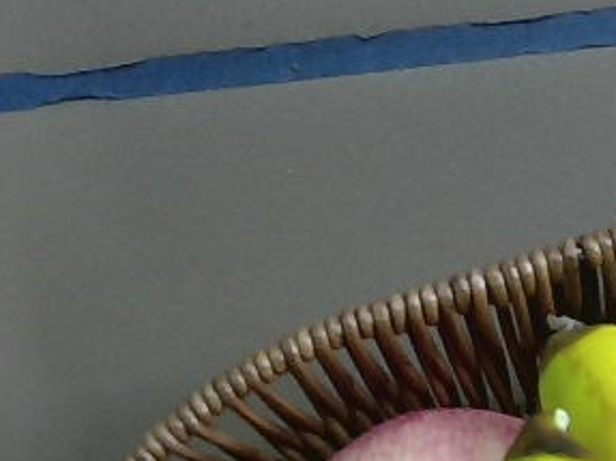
viewer distance to the spot at pixel (271, 457) - 22.5 centimeters
the spot at pixel (477, 206) depth from viewpoint - 24.7 centimeters
camera-to-spot at pixel (318, 28) distance - 25.7 centimeters
line length the spot at pixel (415, 273) to the spot at pixel (271, 457) - 5.9 centimeters
the spot at pixel (318, 28) distance from the spot at pixel (477, 206) - 6.1 centimeters
